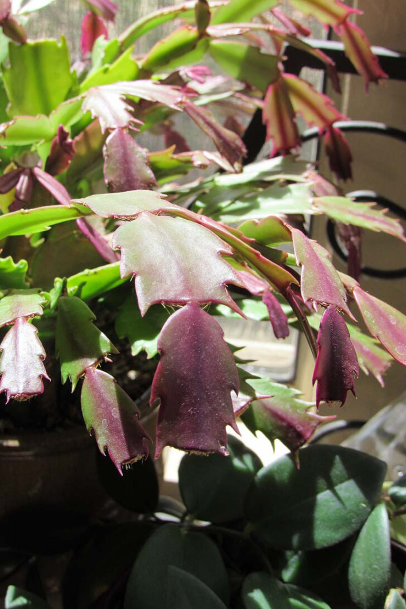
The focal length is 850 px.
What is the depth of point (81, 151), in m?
0.363
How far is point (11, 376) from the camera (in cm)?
26.0
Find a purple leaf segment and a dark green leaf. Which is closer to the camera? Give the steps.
Purple leaf segment: at (194, 383), depth ~ 23.1 cm
Dark green leaf: at (313, 497), depth ~ 31.6 cm
Compare the depths: 23.1 < 31.6
Closer to the camera: purple leaf segment
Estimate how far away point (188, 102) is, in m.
0.335
